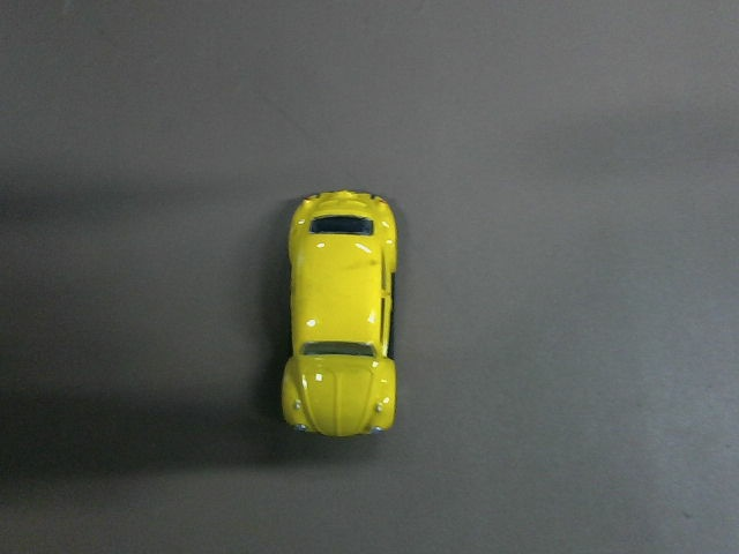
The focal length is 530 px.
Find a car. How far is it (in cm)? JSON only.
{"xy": [340, 369], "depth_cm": 20.8}
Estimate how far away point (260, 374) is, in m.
0.238
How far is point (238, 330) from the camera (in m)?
0.240
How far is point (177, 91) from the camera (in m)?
0.251
